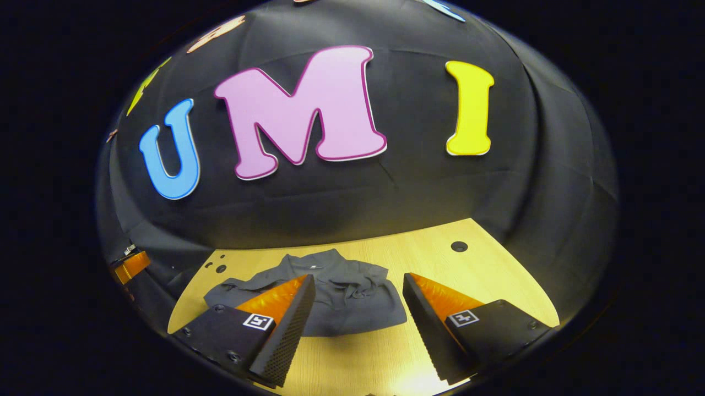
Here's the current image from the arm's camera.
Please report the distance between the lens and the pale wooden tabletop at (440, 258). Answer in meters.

The camera is 0.430 meters from the pale wooden tabletop at (440, 258).

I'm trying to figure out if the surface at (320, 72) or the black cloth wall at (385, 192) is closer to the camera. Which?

The surface at (320, 72) is closer.

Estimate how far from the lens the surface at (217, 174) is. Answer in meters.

It's about 0.360 meters away.

